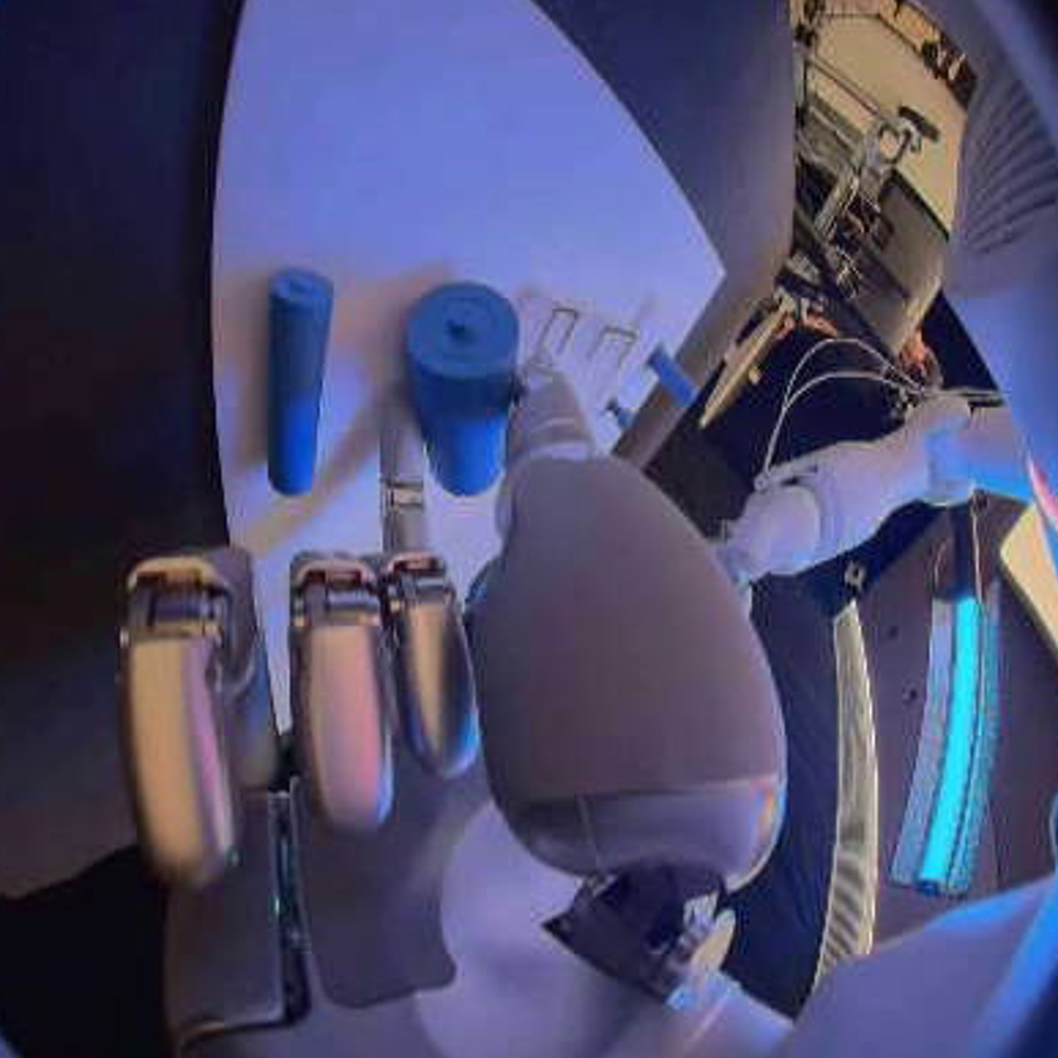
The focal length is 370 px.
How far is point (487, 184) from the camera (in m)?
0.090
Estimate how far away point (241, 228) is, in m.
0.058
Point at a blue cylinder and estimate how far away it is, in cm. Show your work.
Pixel: (299, 378)
Edge pixels: (300, 269), (300, 493)
Size in pixels = 493 − 269 = 224 px
True size ≈ 4.9 cm
Depth = focal length × true size / size in pixels = 370 × 4.9 / 224 = 8.1 cm
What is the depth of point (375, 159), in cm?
6.7
